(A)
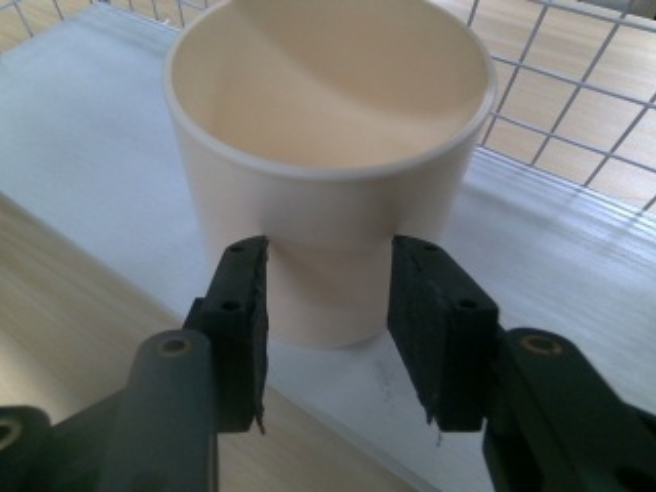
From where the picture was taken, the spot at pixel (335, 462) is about 0.154 m away.
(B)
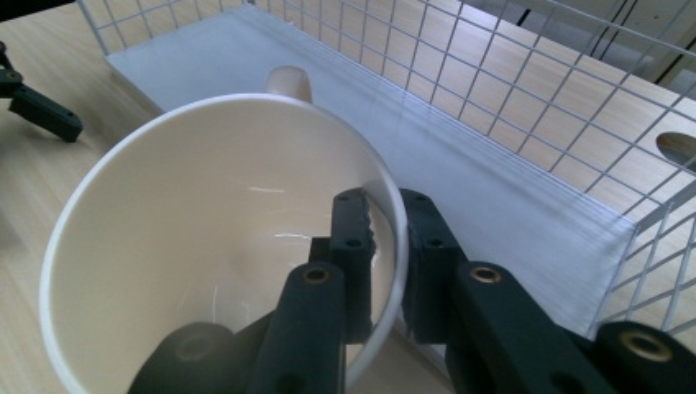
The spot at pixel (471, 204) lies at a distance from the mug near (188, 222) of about 0.164 m.
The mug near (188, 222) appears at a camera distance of 0.163 m.
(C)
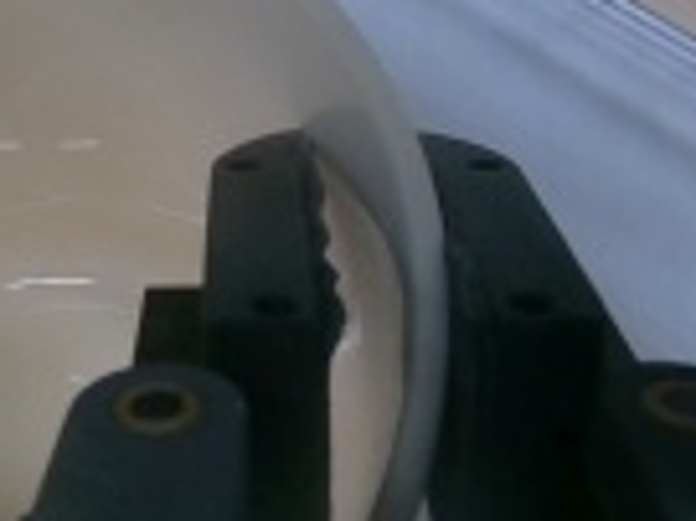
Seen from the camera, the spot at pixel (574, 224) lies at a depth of 0.213 m.
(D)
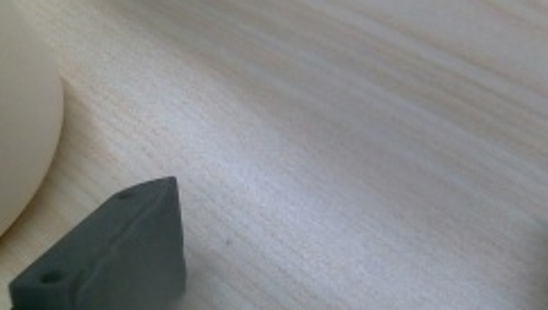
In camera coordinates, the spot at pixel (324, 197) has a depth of 0.109 m.
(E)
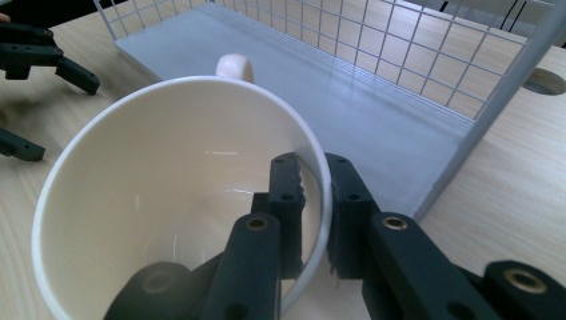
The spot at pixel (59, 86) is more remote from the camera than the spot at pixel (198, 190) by 0.147 m.
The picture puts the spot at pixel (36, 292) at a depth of 0.187 m.
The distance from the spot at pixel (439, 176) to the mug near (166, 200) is 0.191 m.
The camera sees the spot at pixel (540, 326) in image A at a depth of 0.173 m.
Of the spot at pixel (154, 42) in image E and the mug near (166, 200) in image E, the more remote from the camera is the spot at pixel (154, 42) in image E.
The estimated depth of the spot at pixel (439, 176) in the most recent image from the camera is 0.214 m.
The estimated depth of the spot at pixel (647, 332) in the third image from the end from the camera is 0.202 m.
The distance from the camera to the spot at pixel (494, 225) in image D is 0.101 m.
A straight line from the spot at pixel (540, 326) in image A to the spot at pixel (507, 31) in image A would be 0.240 m long.
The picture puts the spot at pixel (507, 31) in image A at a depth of 0.324 m.
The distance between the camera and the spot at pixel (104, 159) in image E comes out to 0.123 m.
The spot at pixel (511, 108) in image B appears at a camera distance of 0.309 m.
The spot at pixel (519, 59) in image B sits 0.361 m from the camera.
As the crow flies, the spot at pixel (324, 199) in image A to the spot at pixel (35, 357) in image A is 0.154 m.
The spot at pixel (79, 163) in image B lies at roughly 0.248 m from the camera.
